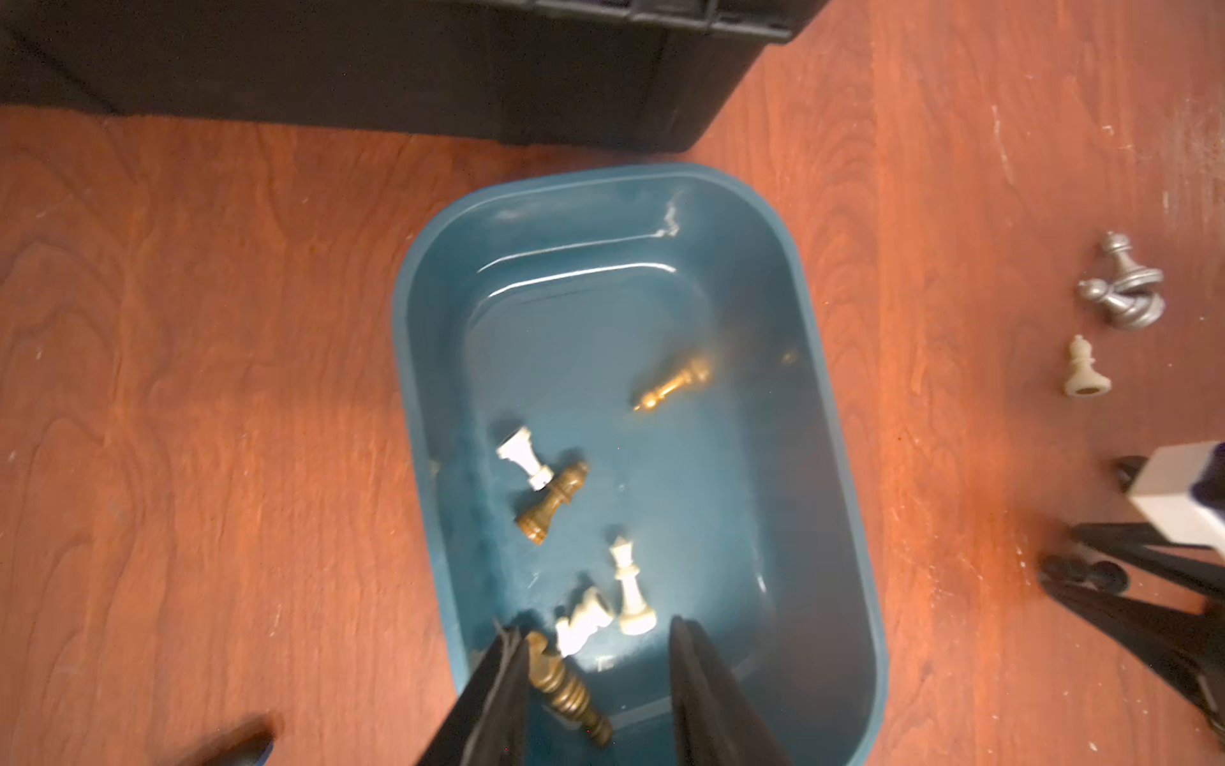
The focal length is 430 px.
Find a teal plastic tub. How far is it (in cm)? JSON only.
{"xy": [564, 211], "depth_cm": 18.8}
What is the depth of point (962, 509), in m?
0.265
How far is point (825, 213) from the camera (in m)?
0.265
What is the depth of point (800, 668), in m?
0.205
